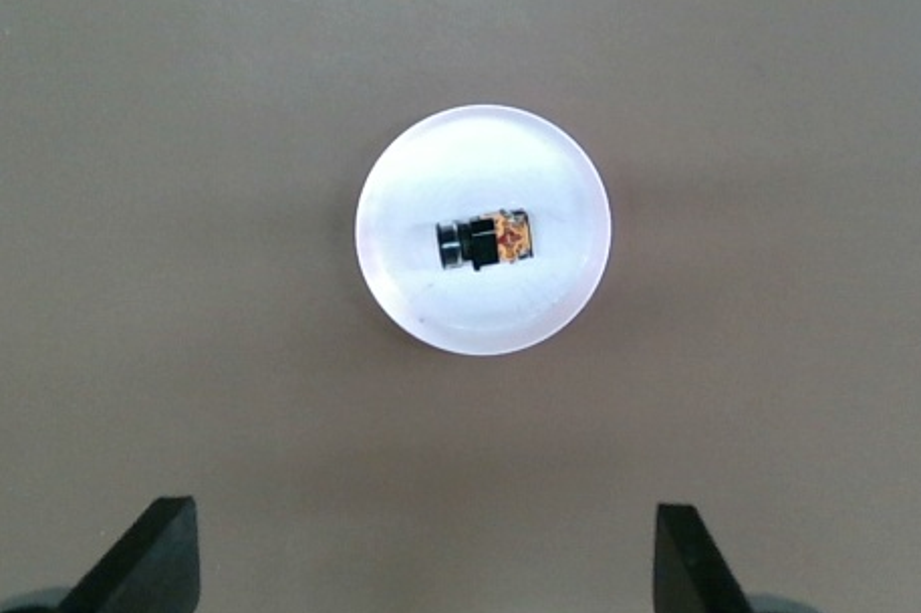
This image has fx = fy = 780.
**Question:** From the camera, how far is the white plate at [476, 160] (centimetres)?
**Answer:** 56.6 cm

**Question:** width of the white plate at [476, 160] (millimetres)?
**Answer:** 184 mm

